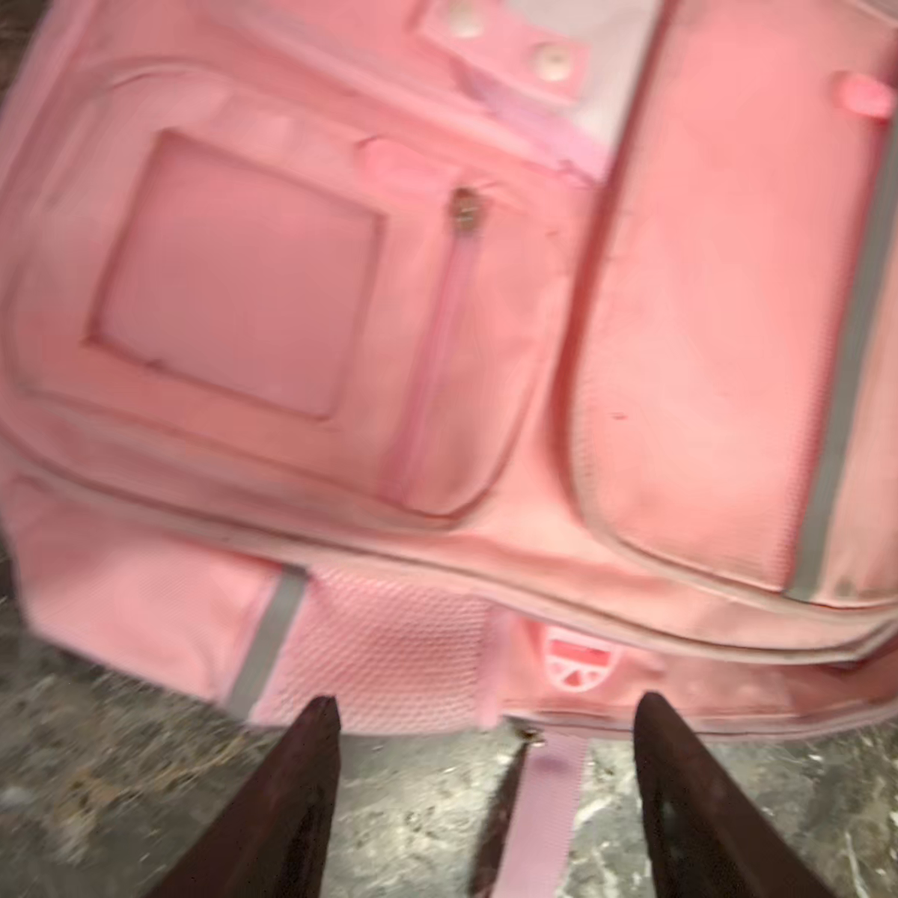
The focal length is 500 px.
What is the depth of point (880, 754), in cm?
25.5
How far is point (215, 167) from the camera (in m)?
0.162
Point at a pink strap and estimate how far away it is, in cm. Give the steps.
Position in the image: (544, 809)
Opposite edges: (512, 811), (574, 827)
Apparent size = √((574 − 512)² + (827 − 811)²) = 64 px
Physical size ≈ 2.9 cm
Distance from the camera = focal length × physical size ÷ apparent size = 500 × 2.9 ÷ 64 = 22.7 cm
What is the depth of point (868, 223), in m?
0.190
